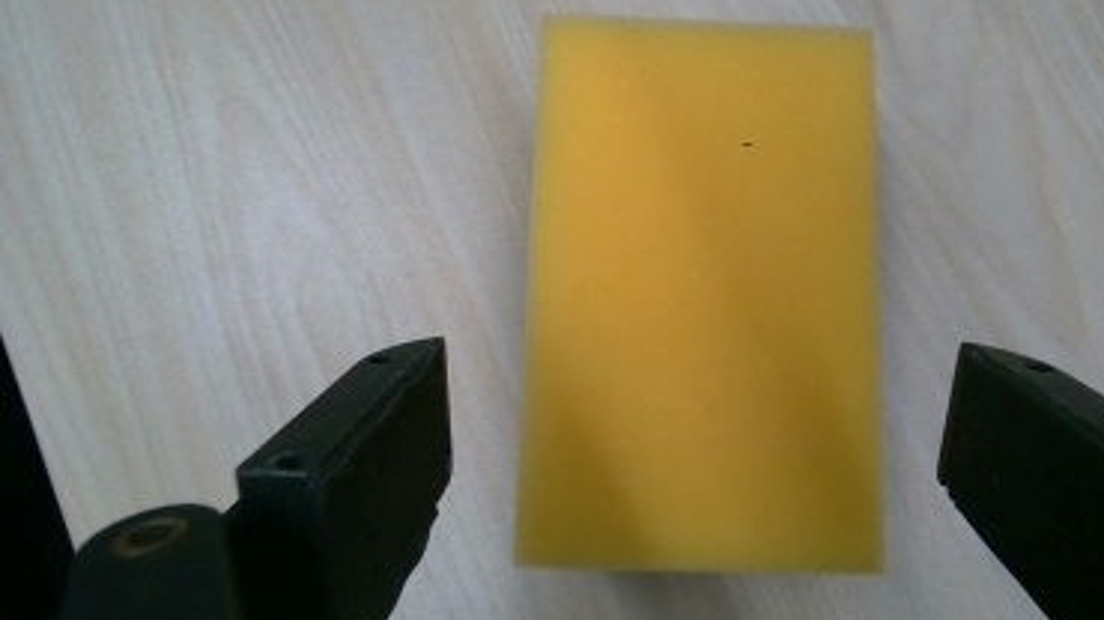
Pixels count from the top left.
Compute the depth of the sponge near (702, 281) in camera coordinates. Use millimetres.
127 millimetres.
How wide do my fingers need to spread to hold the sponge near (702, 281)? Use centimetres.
I'd put it at 6.8 centimetres.
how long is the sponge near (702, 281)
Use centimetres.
About 10.9 centimetres, I think.
